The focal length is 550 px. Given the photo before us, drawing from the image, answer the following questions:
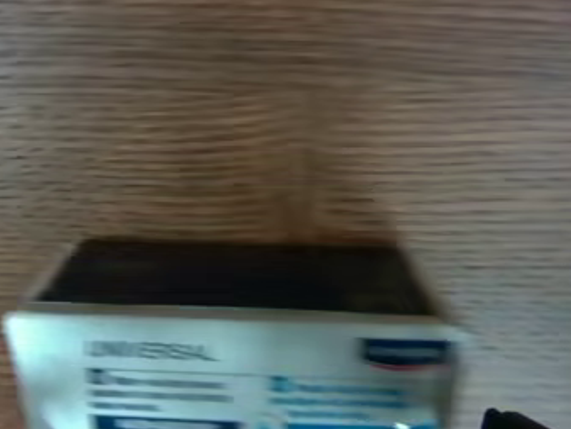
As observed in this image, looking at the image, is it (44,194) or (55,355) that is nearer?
(55,355)

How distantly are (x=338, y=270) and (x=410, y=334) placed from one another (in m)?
0.029

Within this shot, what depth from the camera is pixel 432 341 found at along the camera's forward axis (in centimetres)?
9.5

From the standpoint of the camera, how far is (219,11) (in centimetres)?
11.1

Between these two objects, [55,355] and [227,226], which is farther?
[227,226]

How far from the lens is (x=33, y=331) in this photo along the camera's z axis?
92 mm

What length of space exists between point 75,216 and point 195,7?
0.174 feet

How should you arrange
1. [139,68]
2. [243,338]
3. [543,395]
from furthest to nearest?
[543,395] → [139,68] → [243,338]

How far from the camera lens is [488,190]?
0.127 m

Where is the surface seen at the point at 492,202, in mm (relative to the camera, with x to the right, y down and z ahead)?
(46, -3, 128)

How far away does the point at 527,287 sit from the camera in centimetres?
13.5

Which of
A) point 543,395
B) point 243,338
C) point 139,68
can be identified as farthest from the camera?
point 543,395

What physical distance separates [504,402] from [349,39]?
99 mm

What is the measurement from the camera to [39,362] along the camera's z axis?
0.094 metres

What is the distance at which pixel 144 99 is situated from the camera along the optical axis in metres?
0.115

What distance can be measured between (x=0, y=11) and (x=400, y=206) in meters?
0.095

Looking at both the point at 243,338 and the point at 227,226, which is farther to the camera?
the point at 227,226

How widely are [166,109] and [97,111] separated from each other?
0.59 inches

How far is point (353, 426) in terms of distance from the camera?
0.099m

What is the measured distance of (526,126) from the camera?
123mm

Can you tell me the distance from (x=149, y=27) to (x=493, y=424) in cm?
9.8

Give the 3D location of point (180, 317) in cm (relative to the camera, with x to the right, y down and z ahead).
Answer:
(-1.8, 1.8, 9.2)

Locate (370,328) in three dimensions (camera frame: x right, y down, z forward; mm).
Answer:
(14, 19, 94)
